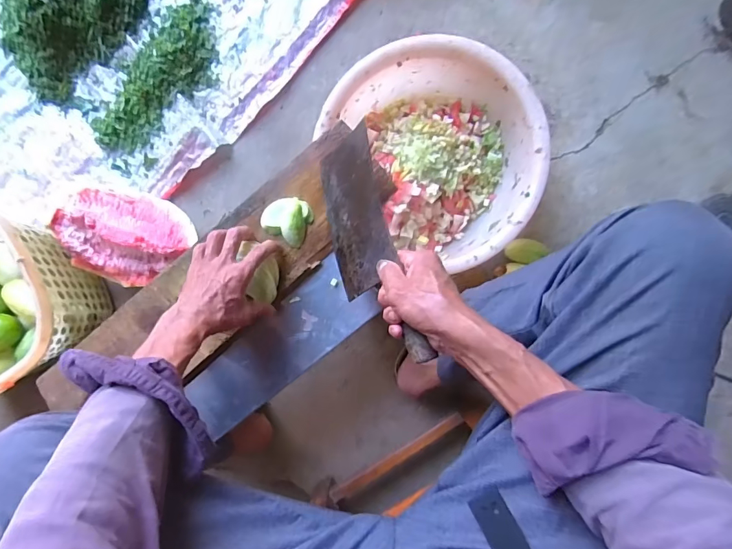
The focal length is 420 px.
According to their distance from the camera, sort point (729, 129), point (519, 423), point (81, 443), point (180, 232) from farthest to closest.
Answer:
point (729, 129) → point (180, 232) → point (519, 423) → point (81, 443)

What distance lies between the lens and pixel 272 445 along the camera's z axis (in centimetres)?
82.2

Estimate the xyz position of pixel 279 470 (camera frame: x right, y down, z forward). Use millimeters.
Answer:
(-181, 406, 818)

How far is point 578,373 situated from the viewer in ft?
1.31

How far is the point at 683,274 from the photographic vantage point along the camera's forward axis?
369mm

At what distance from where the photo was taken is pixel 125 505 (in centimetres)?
28.6

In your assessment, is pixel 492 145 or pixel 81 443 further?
pixel 492 145

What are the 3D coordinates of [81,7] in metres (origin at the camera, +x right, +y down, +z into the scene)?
(-0.549, -0.507, 0.796)

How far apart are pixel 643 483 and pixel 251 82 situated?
86.1 centimetres

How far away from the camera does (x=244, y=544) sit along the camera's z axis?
390mm

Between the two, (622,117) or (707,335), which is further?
(622,117)

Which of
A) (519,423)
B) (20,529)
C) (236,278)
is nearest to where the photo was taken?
(20,529)

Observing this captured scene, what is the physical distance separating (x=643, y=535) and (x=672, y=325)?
0.16 meters

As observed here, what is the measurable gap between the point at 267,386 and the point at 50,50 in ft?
2.61

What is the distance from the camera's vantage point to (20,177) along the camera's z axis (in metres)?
0.83

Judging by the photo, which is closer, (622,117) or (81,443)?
(81,443)

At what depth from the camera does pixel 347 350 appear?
82.4cm

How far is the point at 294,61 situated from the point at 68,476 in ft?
2.61

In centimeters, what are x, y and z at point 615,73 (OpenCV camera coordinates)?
(42.7, -34.5, 83.6)

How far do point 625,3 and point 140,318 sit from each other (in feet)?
3.15

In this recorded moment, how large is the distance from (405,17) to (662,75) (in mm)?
459

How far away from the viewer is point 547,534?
38.4cm

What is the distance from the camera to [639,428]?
32.4 centimetres
